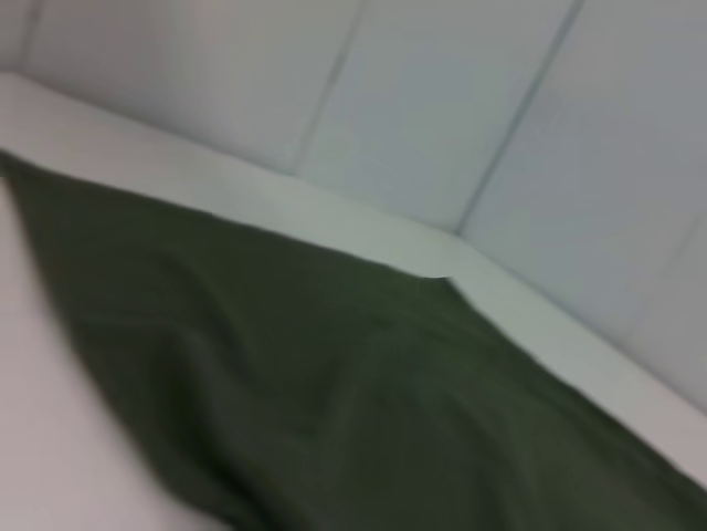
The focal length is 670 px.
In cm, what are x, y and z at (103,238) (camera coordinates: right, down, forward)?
(-17.5, -2.3, 48.9)

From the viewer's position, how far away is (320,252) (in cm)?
72.2

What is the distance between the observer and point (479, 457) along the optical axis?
0.438m

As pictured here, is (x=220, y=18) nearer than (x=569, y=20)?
Yes

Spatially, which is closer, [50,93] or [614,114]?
[50,93]

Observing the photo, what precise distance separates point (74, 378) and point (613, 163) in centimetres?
95.5

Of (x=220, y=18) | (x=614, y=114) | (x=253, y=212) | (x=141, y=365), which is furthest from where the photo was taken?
(x=614, y=114)

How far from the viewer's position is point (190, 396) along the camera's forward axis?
345 millimetres

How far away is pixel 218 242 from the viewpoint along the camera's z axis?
597mm

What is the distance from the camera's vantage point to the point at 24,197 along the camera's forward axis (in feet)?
1.623

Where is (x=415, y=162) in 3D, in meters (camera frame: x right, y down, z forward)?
(0.121, -0.187, 1.161)

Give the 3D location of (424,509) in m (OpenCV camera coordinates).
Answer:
(0.041, 0.124, 0.350)

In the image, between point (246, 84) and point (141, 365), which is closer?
point (141, 365)

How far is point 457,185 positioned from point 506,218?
10.7 cm

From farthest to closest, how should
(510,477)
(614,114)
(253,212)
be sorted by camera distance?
(614,114), (253,212), (510,477)

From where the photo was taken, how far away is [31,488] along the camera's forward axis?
247 mm

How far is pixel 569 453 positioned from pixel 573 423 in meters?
0.073

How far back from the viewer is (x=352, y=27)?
99.0cm

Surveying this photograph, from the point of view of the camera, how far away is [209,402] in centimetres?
34.6

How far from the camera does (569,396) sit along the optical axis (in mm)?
650

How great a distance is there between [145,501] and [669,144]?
96.6cm

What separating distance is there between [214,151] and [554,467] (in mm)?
662

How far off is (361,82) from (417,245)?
0.872ft
